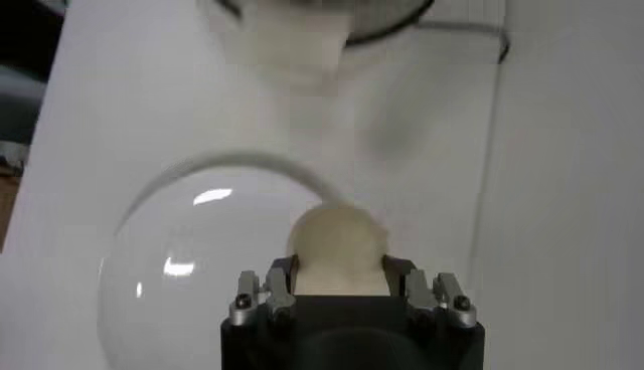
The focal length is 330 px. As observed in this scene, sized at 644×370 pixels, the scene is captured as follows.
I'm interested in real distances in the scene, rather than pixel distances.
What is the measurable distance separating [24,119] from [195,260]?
2.767 feet

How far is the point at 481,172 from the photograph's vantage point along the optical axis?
19.45 inches

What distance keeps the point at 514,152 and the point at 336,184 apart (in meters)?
0.253

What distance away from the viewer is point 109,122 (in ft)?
1.340

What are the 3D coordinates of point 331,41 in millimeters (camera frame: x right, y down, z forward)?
(5, -115, 262)

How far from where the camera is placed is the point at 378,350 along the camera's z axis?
0.124 m

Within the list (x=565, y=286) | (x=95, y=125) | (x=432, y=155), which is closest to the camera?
(x=565, y=286)

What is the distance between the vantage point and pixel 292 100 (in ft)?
1.472

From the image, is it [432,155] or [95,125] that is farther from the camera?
[432,155]

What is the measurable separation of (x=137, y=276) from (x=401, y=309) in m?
0.359

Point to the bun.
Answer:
(337, 249)

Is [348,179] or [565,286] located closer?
[565,286]

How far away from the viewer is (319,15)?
0.261 m

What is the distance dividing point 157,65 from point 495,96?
48.6 cm

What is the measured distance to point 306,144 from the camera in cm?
45.0

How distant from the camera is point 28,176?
390mm

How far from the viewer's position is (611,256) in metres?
0.309

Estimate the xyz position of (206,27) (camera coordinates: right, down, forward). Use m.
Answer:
(-0.157, -0.210, 0.433)

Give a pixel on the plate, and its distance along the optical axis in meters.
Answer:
(180,291), 0.407 meters
